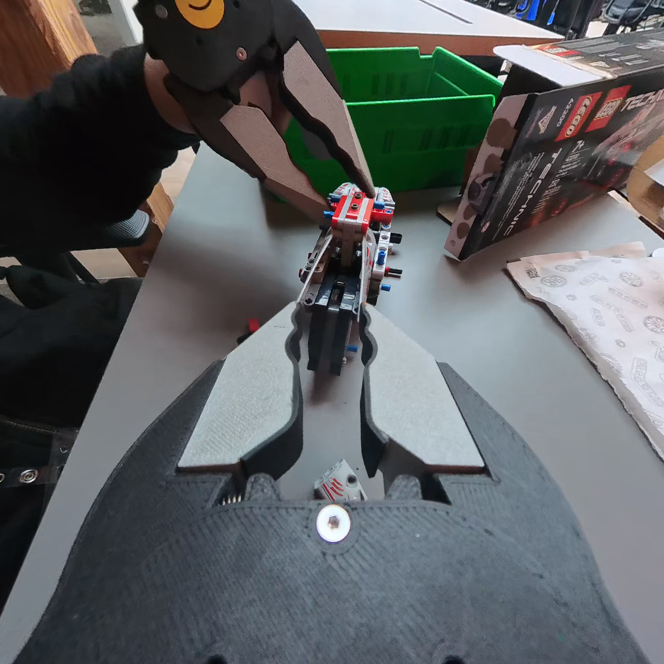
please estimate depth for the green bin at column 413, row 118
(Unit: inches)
It's 11.8 in away.

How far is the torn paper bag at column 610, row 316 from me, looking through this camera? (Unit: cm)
The depth is 23.9 cm.

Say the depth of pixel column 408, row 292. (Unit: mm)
The depth is 272 mm.

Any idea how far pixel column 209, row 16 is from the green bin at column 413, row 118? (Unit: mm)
About 217 mm, straight-line.

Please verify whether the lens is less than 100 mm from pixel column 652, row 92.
no

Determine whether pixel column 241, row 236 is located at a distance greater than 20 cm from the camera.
yes

